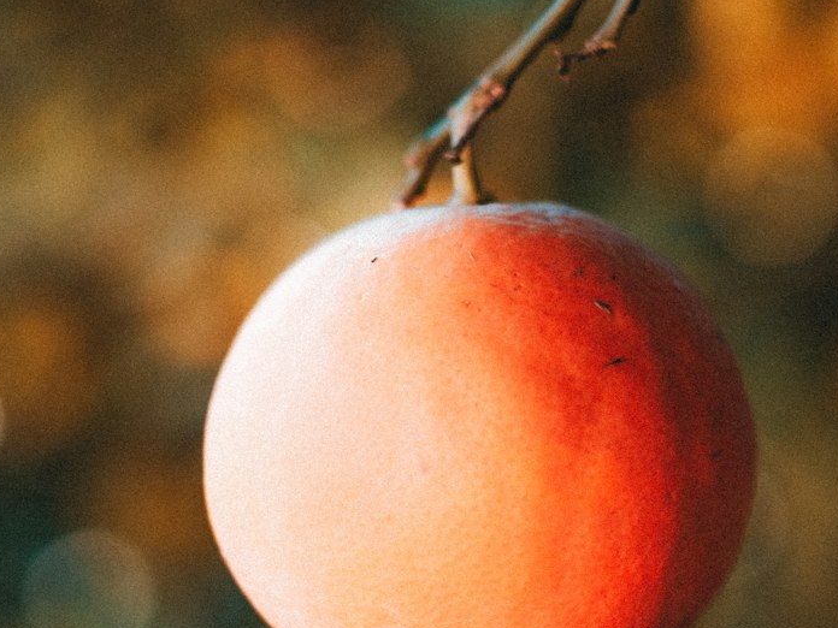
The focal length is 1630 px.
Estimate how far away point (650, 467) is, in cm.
20.7
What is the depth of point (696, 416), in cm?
21.3
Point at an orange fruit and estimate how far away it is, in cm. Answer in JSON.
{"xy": [477, 457], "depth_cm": 20.0}
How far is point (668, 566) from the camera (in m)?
0.212
